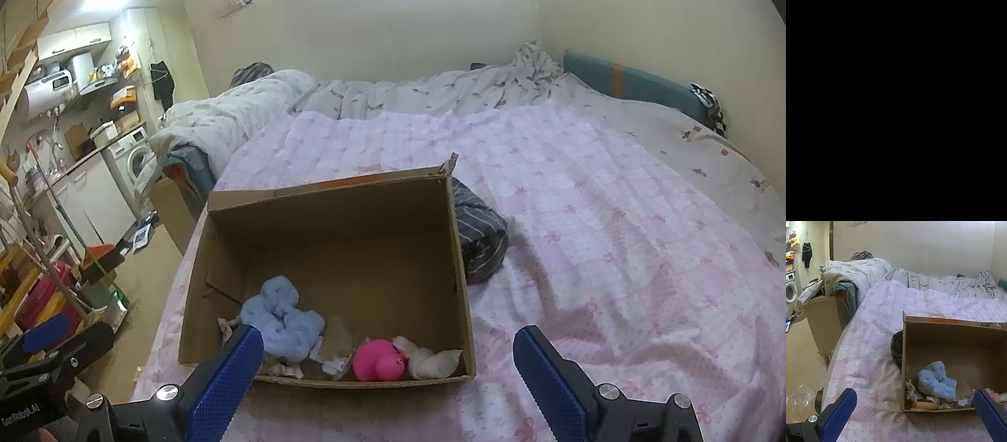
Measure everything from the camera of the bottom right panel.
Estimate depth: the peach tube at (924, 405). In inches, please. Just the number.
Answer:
9.5
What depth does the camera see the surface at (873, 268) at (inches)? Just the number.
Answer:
36.5
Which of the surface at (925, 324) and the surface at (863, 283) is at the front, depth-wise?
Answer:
surface at (925, 324)
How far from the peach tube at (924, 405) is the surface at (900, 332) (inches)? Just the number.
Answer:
8.8
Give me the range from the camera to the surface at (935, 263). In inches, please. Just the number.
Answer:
61.6
